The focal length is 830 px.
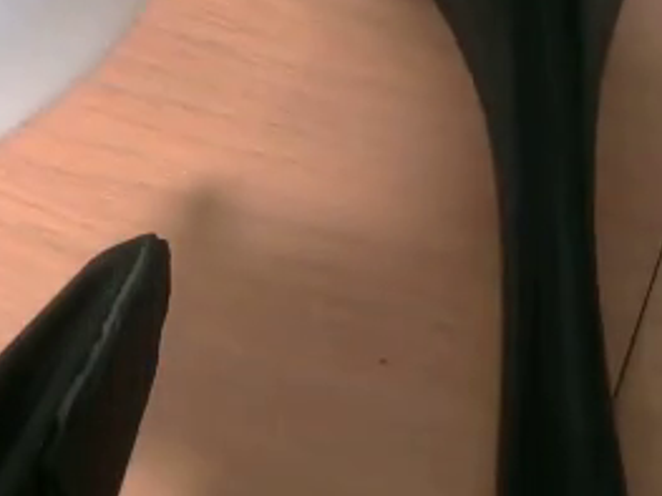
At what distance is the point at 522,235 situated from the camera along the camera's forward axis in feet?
0.432

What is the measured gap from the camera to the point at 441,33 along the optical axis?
15.6 centimetres

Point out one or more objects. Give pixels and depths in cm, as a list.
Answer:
- black utensil [542,237]: 13.0 cm

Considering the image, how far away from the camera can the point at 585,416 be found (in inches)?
4.79

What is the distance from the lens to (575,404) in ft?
0.400

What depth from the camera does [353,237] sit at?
5.77 inches

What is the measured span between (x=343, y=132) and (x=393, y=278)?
29 mm

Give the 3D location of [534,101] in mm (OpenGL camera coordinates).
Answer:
(35, 25, -137)

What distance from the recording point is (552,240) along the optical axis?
13.0cm

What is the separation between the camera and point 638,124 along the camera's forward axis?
0.148 m

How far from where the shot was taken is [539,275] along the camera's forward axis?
0.421 feet

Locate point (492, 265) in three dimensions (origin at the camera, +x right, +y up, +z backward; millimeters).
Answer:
(28, -3, -142)

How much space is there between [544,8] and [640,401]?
2.74 inches
